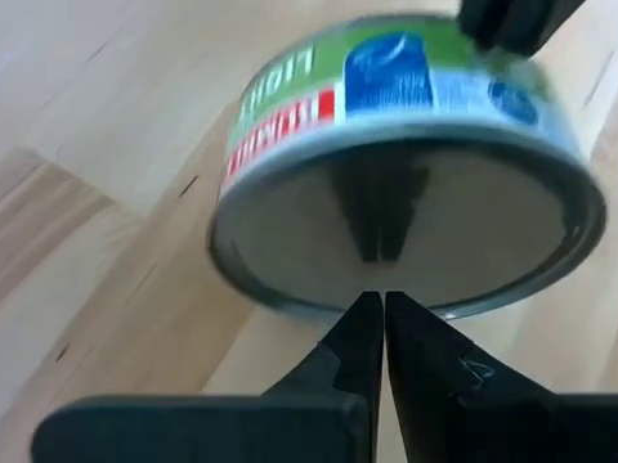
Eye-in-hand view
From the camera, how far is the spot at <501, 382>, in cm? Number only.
5.8

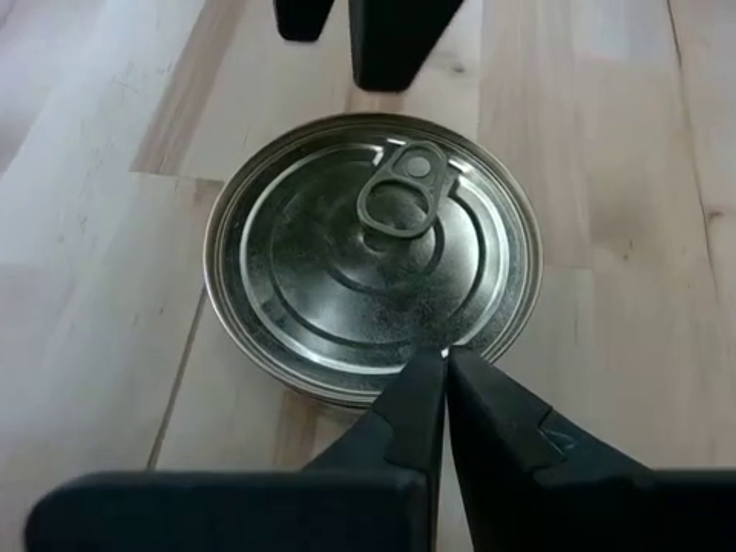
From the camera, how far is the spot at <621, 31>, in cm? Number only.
22.8

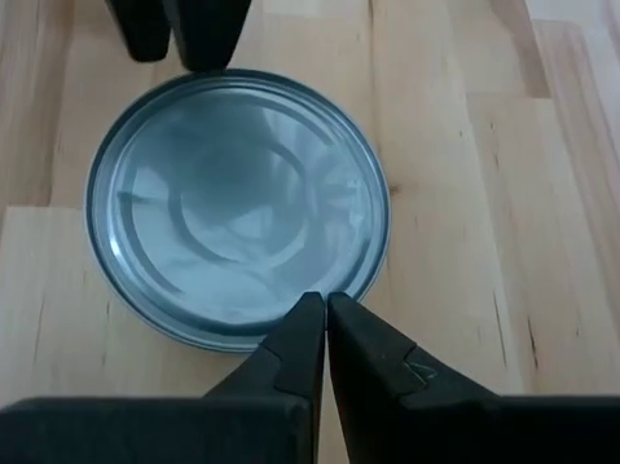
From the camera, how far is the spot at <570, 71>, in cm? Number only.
20.8

